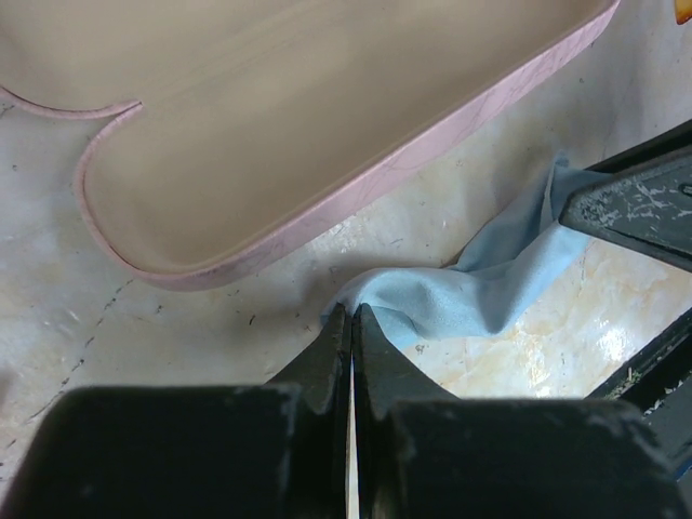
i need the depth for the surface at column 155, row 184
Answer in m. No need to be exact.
0.12 meters.
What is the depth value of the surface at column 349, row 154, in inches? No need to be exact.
It's about 6 inches away.
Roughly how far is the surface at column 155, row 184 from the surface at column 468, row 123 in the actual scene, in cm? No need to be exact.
That's roughly 9 centimeters.
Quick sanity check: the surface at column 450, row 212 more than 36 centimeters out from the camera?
No.
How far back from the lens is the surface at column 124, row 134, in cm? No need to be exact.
11 centimeters.
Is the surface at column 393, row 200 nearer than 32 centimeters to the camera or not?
Yes.
